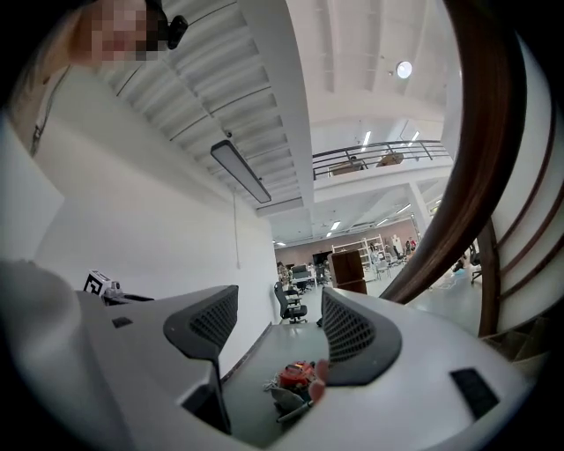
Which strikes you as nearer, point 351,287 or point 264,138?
point 351,287

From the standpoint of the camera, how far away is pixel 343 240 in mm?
5683

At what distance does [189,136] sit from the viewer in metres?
1.082

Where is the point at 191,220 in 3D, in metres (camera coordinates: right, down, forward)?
(-0.955, -0.044, 1.260)

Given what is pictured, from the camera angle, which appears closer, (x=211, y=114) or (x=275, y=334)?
(x=211, y=114)

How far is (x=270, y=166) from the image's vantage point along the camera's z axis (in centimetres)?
185.7

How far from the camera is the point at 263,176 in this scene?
2.052 metres

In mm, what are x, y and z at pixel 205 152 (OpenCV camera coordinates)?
(-905, -860, 1354)

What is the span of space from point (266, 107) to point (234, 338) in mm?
2599

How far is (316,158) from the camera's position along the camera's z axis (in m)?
3.280

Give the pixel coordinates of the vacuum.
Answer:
(294,374)

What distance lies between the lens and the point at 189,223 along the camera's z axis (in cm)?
122.0

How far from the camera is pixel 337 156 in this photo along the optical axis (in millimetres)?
3147

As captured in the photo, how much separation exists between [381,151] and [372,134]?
1.560m

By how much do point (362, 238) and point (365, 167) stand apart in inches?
142.36

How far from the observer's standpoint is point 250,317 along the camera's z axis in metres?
1.834

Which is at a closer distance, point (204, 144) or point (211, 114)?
point (211, 114)

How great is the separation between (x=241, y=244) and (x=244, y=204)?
87.2 cm
